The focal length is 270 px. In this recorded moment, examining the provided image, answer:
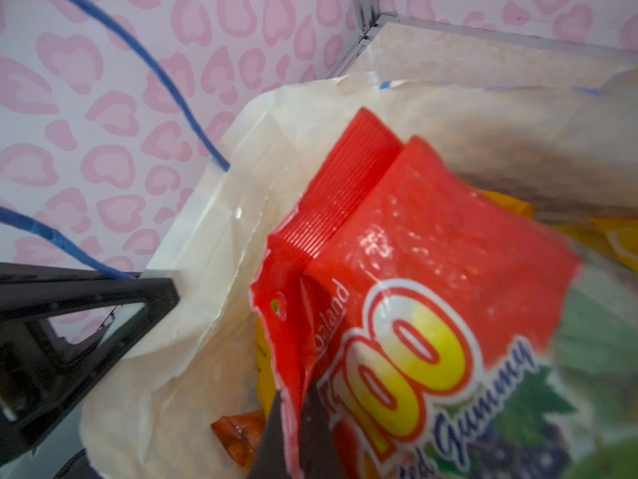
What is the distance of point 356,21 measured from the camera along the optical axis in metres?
0.568

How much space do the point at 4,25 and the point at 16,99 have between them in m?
0.070

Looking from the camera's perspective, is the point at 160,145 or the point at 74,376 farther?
the point at 160,145

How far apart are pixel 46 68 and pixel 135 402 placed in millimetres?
386

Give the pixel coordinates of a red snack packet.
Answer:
(431,248)

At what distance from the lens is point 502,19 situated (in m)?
0.429

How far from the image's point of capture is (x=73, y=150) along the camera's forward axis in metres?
0.346

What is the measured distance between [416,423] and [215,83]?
1.649 feet

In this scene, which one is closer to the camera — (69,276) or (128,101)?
(69,276)

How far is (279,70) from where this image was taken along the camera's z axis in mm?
507

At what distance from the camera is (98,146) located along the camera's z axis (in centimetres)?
36.3

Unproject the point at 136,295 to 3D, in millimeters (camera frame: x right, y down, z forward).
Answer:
(-92, 26, 126)

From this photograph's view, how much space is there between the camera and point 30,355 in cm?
10.1

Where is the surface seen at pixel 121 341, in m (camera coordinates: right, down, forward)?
(-0.099, 0.048, 0.123)

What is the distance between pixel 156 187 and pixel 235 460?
43.0cm

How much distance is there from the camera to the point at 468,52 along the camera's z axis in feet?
1.417

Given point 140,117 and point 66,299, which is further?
point 140,117

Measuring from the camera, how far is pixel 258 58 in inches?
18.31
